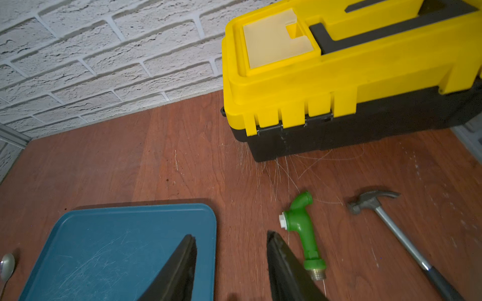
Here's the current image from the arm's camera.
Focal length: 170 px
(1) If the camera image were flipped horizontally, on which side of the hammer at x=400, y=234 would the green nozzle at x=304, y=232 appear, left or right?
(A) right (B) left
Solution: A
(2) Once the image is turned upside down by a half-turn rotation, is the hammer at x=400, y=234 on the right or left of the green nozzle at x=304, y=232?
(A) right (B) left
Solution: B
